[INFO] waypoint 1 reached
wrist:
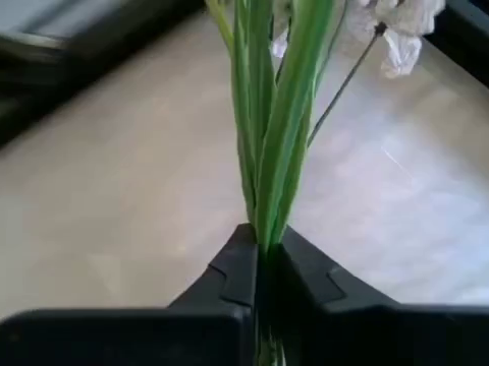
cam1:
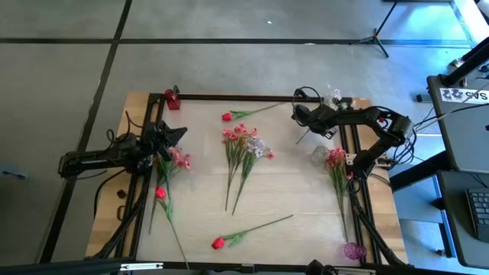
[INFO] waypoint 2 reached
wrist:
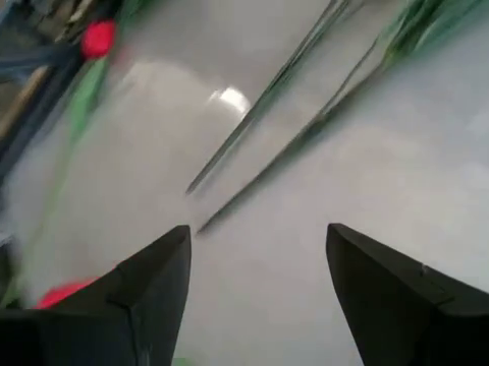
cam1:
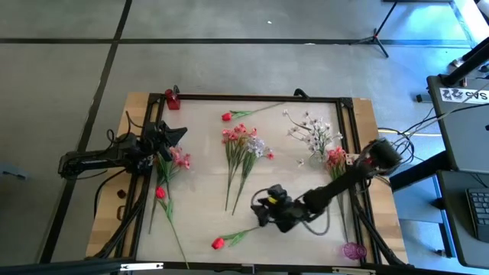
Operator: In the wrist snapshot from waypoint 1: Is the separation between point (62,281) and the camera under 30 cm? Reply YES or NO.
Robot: YES.
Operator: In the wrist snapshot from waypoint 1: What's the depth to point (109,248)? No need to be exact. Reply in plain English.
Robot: I'd say 15 cm.
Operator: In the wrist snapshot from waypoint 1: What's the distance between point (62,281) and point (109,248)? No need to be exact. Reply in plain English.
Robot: About 3 cm, straight-line.
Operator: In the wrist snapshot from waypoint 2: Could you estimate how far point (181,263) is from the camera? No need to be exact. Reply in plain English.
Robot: Its depth is about 9 cm.
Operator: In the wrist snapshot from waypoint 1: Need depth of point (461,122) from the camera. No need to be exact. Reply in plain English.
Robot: Point (461,122) sits about 14 cm away.
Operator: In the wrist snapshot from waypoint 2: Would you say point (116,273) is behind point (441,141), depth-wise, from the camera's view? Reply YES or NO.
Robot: NO.
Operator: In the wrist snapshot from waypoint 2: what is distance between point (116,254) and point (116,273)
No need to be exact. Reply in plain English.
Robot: Around 21 cm.
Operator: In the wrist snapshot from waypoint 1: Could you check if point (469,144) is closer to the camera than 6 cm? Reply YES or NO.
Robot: NO.
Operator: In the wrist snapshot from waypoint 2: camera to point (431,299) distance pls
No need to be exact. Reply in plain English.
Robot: Around 6 cm.
